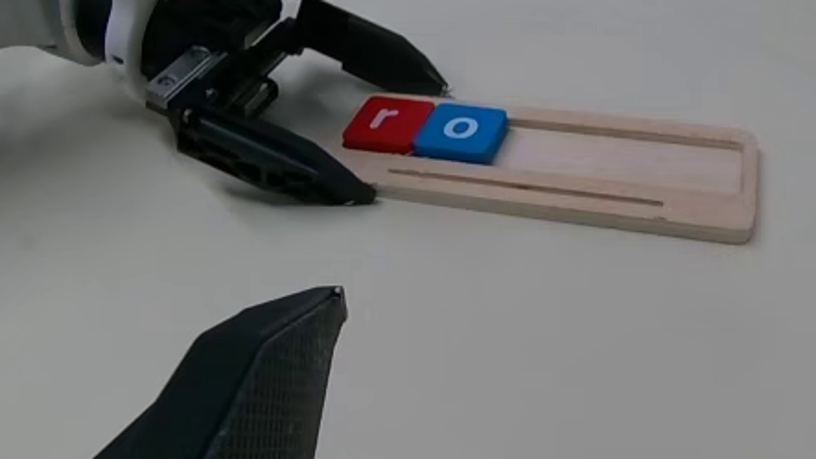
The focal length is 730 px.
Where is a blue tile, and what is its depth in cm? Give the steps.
Position in the image: (461, 131)
Endpoints: (422, 128), (504, 138)
Span in the image = sqrt((504 - 422)^2 + (138 - 128)^2) = 83 px
Real span ≈ 3.4 cm
Depth = focal length * real span / span in the image = 730 * 3.4 / 83 = 29.9 cm
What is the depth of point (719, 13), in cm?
37.8
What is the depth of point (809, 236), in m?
0.253
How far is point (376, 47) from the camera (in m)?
0.321
